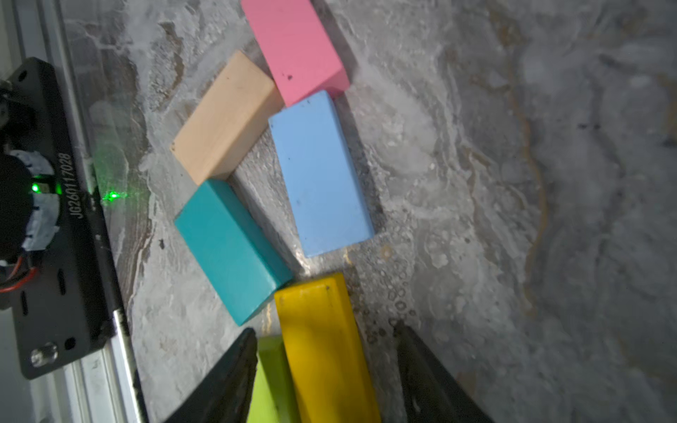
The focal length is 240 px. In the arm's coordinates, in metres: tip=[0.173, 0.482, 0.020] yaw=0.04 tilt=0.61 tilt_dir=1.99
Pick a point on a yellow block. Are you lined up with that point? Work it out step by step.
Yellow block: pixel (322, 348)
Spot straight below the gripper: (329, 341)
Gap right in the picture ≈ -0.001 m
Gap up in the picture ≈ 0.000 m
Picture right, in the arm's axes = (cos(yaw), sin(yaw)) = (cos(0.04), sin(0.04)) = (0.999, 0.040)
Picture up, in the arm's axes = (-sin(yaw), cos(yaw)) = (-0.040, 0.999)
Move = gap right × picture right + gap up × picture up = -0.001 × (0.999, 0.040) + 0.000 × (-0.040, 0.999) = (-0.001, 0.000) m
New position = tip + move = (0.173, 0.482) + (-0.001, 0.000) = (0.172, 0.482) m
Distance to move = √((-0.001)² + 0.000²) = 0.001 m
Lined up (within 0.02 m)? 0.001 < 0.02, so yes
